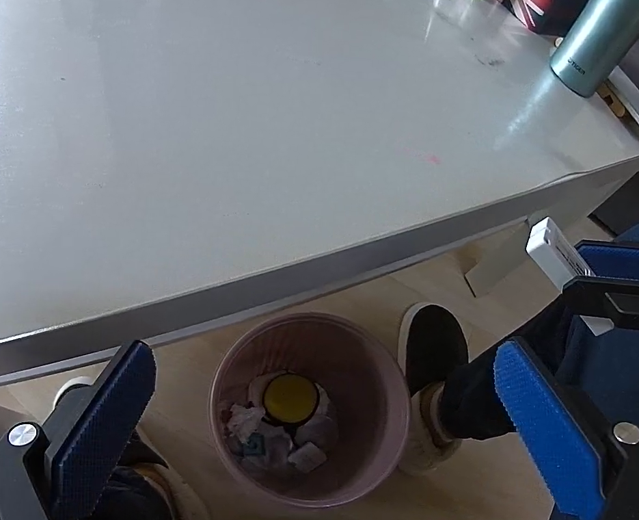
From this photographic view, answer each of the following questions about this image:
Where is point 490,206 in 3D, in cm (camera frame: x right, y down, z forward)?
(11.2, -3.4, 25.8)

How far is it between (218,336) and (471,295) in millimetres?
466

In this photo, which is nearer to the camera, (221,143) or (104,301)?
(104,301)

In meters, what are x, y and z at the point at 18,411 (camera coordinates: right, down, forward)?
(-0.453, 0.238, 0.485)

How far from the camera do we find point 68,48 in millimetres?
236

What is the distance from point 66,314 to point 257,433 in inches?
17.38

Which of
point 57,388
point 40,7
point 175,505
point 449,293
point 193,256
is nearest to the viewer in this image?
point 193,256

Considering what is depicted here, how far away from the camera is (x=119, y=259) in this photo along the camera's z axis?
18.3 centimetres

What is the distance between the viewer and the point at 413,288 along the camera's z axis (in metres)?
0.738

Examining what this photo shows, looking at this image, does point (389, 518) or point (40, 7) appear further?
point (389, 518)

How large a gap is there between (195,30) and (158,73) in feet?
0.188

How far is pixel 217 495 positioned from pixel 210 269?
47.1 centimetres

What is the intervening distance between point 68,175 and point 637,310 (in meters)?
0.273

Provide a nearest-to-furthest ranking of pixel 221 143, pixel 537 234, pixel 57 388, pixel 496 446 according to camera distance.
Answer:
pixel 537 234
pixel 221 143
pixel 57 388
pixel 496 446

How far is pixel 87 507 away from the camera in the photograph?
0.224ft

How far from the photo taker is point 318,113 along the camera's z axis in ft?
0.836

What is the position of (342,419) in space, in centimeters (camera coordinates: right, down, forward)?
(3.3, 23.1, 57.9)

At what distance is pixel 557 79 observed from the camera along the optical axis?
0.371 metres

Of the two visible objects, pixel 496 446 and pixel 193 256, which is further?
pixel 496 446

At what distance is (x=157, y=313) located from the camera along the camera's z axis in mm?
190

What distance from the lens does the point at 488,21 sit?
394mm

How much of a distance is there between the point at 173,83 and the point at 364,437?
1.483ft

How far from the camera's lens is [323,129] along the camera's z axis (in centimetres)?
24.9
